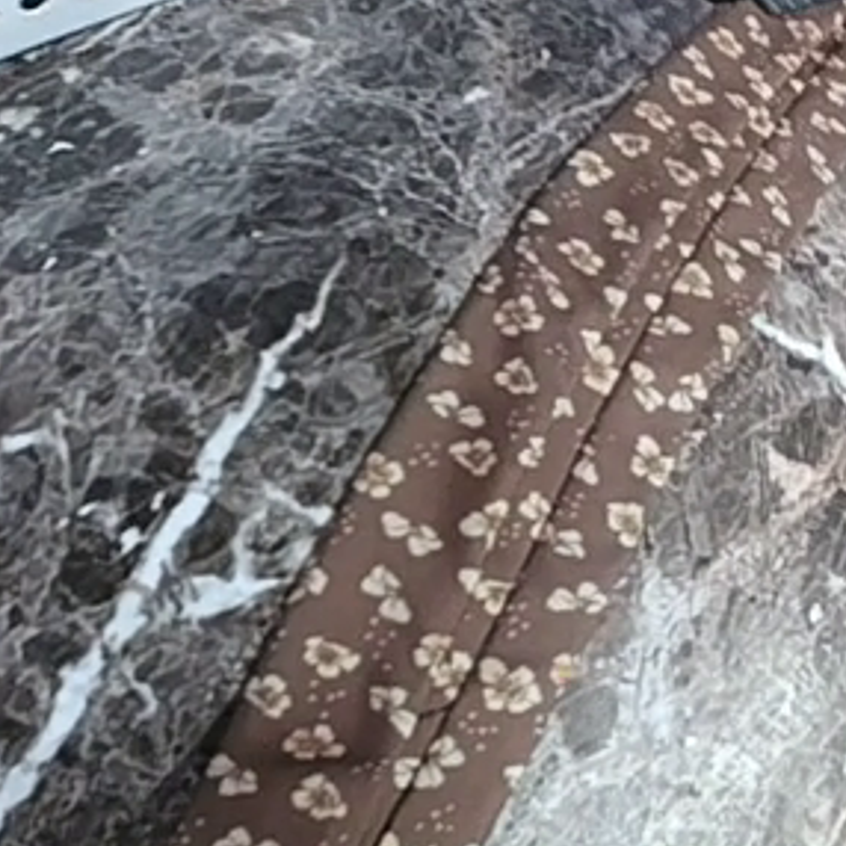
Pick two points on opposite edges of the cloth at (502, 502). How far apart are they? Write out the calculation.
Real size ≈ 6.3 cm
Edges: (382, 435), (625, 570)
Size in pixels = sqrt((625 - 382)^2 + (570 - 435)^2) = 278 px
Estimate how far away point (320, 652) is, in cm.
20.5
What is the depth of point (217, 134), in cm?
25.5
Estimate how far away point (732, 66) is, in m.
0.282
